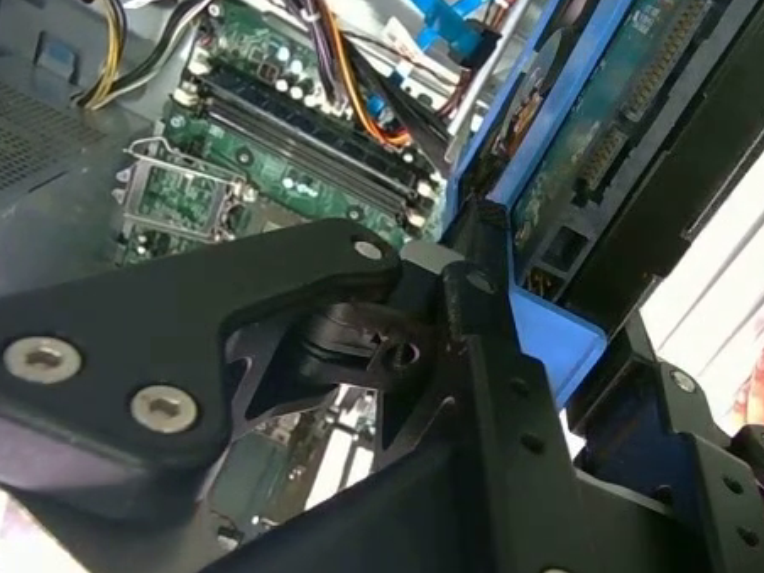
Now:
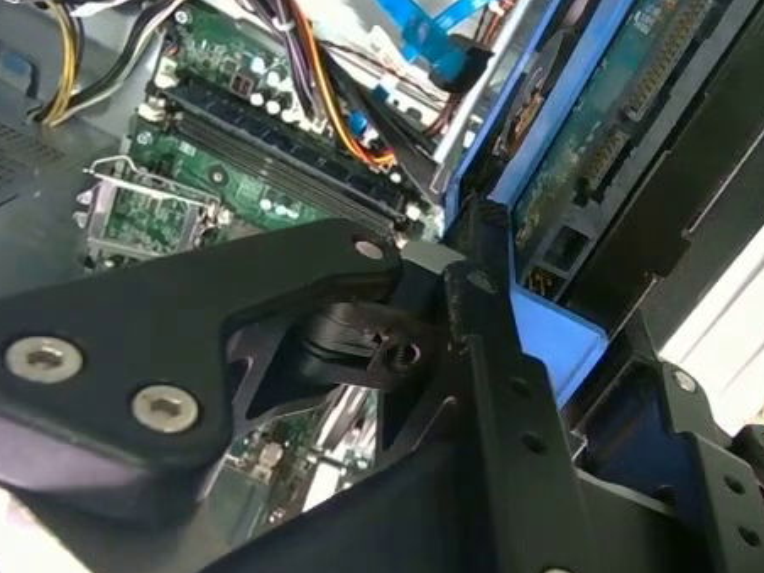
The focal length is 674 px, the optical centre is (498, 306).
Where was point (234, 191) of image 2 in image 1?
[258, 171]
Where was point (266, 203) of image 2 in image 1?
[288, 182]
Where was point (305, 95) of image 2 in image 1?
[328, 80]
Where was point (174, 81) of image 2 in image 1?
[207, 69]
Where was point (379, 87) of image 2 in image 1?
[395, 73]
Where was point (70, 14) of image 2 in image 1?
[119, 6]
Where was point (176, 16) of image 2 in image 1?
[209, 9]
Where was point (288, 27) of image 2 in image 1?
[314, 19]
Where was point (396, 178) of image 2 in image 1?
[408, 158]
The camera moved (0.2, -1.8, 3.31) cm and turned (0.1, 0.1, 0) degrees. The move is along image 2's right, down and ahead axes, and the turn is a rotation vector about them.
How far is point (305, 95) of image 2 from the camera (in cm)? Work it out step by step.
Same point in image 1: (328, 80)
Lens distortion: small
With the camera's turn undone = (328, 80) rotated by (-0.1, -0.1, 0) degrees = (327, 81)
Disparity in x = 327 - 305 = 22 px
Pixels from centre = 327 - 498 = -171 px
Depth = (focal length × move right - pixels from centre × move ahead) / disparity = (674 × 0.2 - (-171) × 3.31) / 22 = (134.8 - (-566.01)) / 22 = 700.81 / 22 = 31.9 cm
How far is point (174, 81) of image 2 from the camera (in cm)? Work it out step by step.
Same point in image 1: (207, 69)
Lens distortion: small
With the camera's turn undone = (207, 69) rotated by (-0.1, -0.1, 0) degrees = (206, 70)
Disparity in x = 206 - 174 = 32 px
Pixels from centre = 206 - 498 = -292 px
Depth = (focal length × move right - pixels from centre × move ahead) / disparity = (674 × 0.2 - (-292) × 3.31) / 32 = (134.8 - (-966.52)) / 32 = 1101.32 / 32 = 34.4 cm
